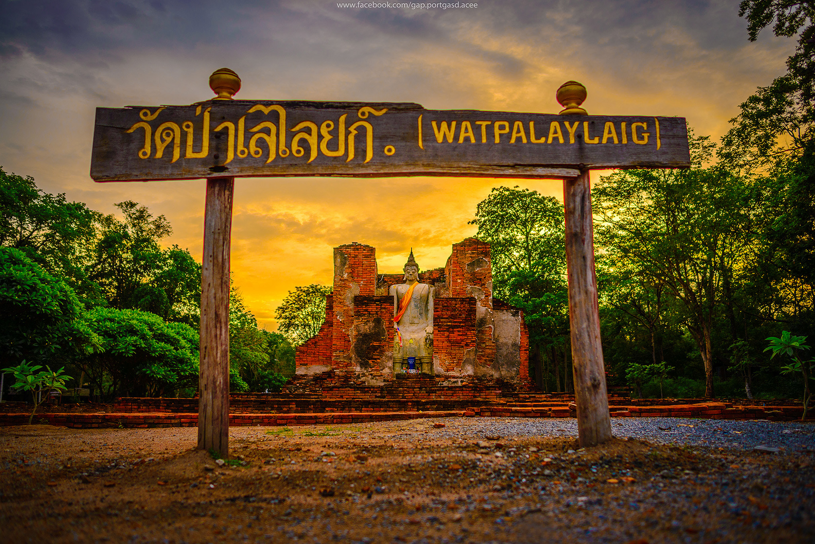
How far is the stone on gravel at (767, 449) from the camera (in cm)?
409.8
